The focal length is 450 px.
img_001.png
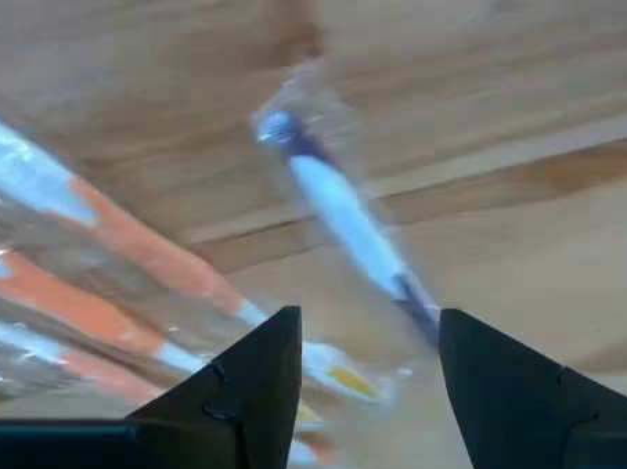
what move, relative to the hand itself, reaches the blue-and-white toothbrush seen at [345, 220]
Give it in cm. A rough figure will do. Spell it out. Zero centimetres left, two centimetres up, four centimetres forward
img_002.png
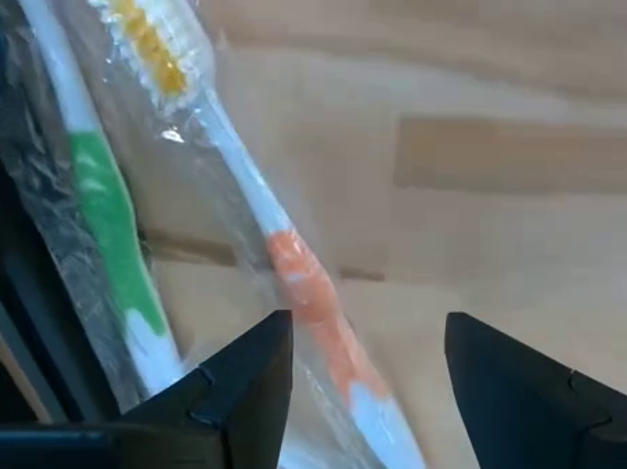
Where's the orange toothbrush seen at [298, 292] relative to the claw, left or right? Left
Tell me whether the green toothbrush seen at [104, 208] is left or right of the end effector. Left
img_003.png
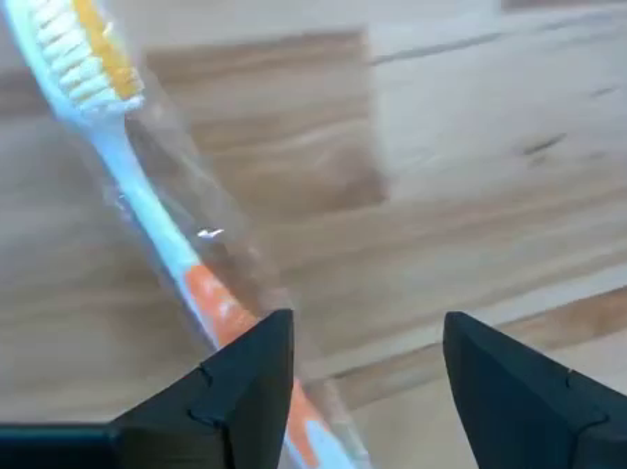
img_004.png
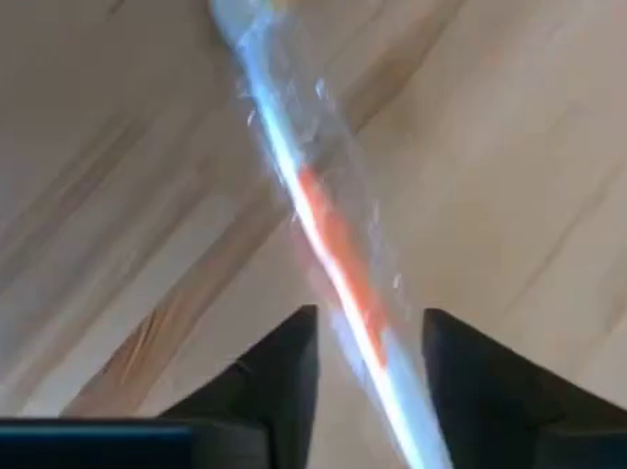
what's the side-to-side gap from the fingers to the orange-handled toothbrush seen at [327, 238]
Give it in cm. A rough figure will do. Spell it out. One centimetre left
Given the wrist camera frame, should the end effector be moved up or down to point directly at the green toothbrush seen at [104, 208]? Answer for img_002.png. Up
